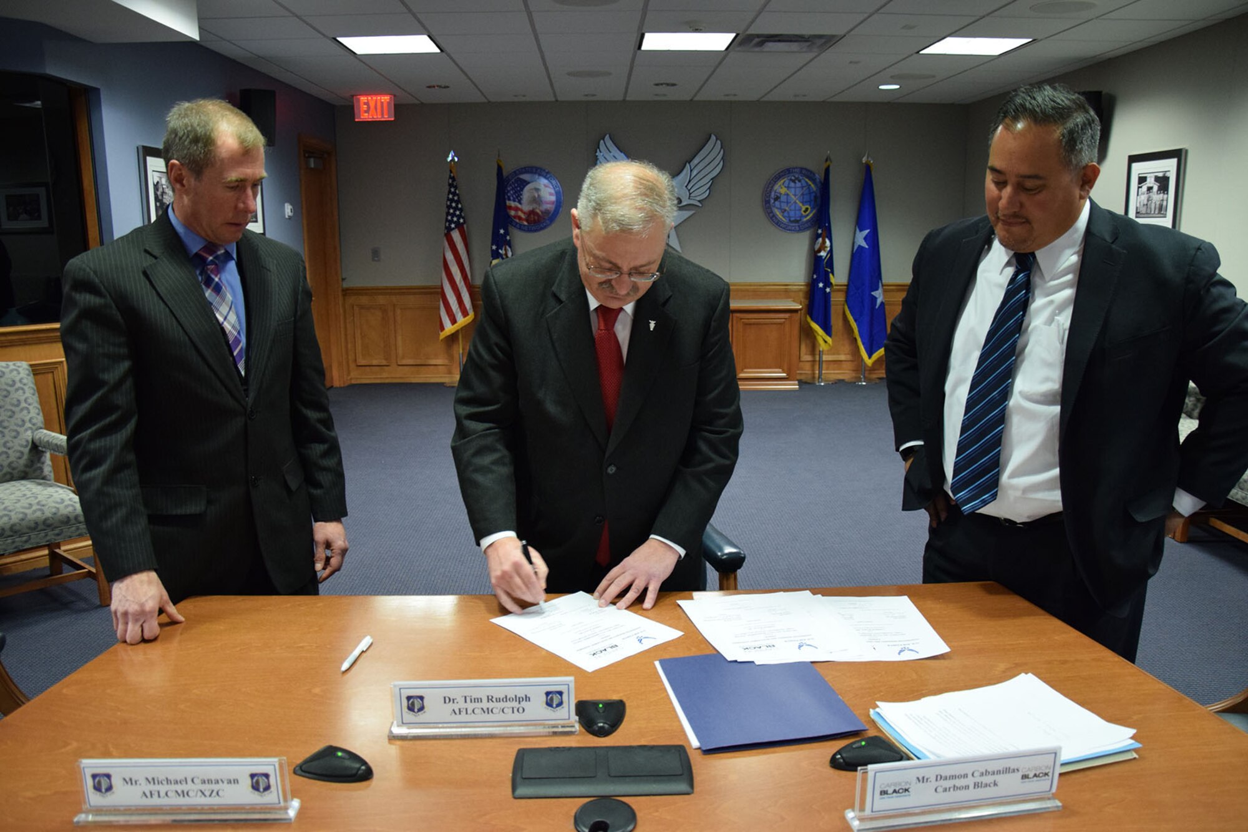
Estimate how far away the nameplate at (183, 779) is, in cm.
96.2
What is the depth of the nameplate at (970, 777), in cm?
96.5
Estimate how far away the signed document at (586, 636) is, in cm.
143.0
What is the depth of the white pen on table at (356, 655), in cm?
135.4
